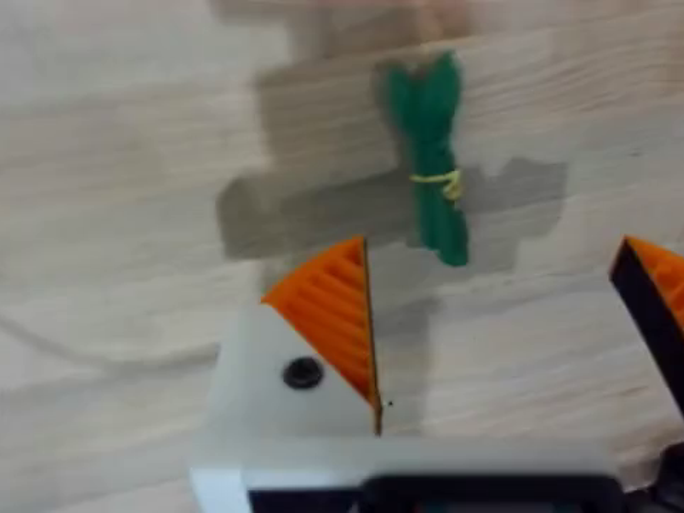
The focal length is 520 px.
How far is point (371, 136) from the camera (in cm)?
26.3
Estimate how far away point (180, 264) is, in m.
0.263
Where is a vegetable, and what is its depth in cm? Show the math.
Location: (433, 168)
Edges: (420, 63), (428, 248)
Span in pixels = √((428 - 420)² + (248 - 63)²) = 185 px
Actual span ≈ 9.4 cm
Depth = focal length × actual span / span in pixels = 520 × 9.4 / 185 = 26.4 cm
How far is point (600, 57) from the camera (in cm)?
27.5
